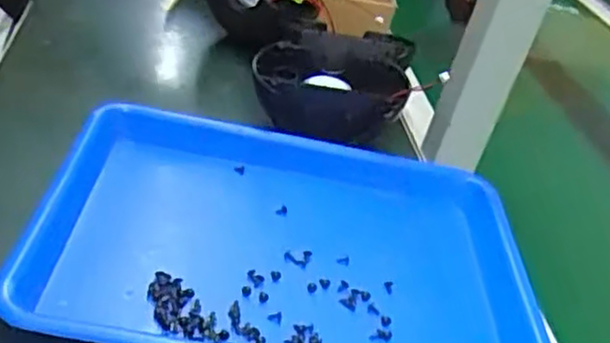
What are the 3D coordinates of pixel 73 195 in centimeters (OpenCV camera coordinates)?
(-16.1, 1.6, 46.2)

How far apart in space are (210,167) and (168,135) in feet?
0.142

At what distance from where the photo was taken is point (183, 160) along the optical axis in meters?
0.529

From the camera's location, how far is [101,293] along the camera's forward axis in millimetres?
405

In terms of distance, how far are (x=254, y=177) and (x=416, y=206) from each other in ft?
0.422

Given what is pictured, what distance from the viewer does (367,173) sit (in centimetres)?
56.2

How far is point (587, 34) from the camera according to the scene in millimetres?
1509

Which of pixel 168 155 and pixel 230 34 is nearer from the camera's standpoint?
pixel 168 155

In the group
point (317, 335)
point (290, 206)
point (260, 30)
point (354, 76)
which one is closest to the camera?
point (317, 335)

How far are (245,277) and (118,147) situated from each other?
0.488 ft

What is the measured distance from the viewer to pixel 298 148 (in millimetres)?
558

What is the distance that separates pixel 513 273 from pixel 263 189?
191 mm

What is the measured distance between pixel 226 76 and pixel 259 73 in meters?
0.186

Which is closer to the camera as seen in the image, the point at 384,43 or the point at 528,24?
the point at 528,24

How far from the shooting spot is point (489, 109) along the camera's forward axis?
0.586 m

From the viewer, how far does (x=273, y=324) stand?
423 mm

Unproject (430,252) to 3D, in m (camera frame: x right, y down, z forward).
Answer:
(0.088, 0.058, 0.495)

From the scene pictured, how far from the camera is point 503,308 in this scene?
0.448 metres

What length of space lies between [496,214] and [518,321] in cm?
10.8

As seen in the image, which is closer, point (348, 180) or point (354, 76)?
point (348, 180)

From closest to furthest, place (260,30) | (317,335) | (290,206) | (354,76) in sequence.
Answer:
(317,335) → (290,206) → (354,76) → (260,30)

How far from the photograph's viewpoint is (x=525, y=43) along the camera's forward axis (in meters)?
0.544

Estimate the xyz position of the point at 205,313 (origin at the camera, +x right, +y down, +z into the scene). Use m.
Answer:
(-0.061, 0.088, 0.416)
